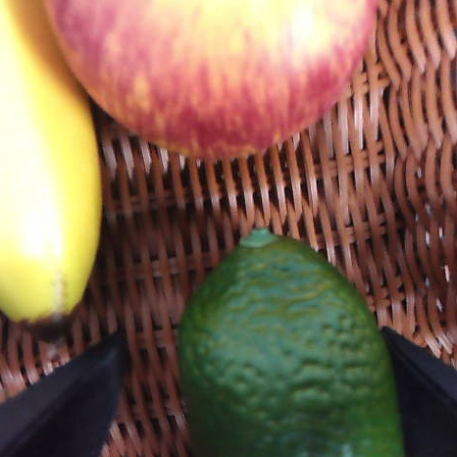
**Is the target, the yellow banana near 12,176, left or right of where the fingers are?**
Left.

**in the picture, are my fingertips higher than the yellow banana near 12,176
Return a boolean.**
False.

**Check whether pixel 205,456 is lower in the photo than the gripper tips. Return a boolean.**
True.

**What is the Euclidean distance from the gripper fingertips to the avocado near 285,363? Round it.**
3 centimeters.

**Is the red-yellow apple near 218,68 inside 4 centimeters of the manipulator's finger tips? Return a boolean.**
False

